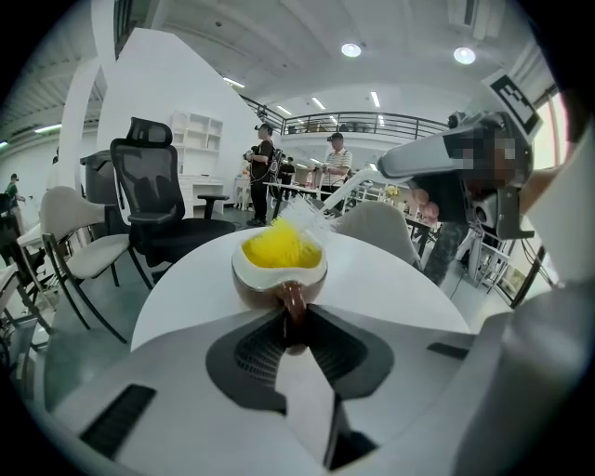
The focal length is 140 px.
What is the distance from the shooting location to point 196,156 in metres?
2.032

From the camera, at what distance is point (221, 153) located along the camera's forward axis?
240.9 centimetres

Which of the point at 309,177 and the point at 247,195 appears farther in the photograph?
the point at 247,195

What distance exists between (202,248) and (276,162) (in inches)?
80.25

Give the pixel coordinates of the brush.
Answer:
(276, 246)

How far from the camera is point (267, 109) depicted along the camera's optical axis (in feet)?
13.403

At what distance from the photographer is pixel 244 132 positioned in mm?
2596

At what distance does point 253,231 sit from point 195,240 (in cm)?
53.3

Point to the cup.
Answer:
(278, 271)

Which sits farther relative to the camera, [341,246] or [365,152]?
[365,152]

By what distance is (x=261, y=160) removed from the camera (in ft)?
5.932

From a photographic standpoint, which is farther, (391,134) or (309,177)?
(391,134)

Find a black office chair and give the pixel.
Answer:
[157,201]

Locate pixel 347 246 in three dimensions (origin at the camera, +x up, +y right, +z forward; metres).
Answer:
(-0.026, 0.130, 0.353)

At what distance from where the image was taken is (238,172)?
293.0 centimetres

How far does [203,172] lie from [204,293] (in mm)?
3010

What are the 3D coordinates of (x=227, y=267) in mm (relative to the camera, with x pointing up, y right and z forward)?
(-47, -109, 203)

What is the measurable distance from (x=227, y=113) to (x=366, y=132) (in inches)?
145.36

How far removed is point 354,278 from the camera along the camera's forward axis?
24.9cm

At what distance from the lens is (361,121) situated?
11.510 ft
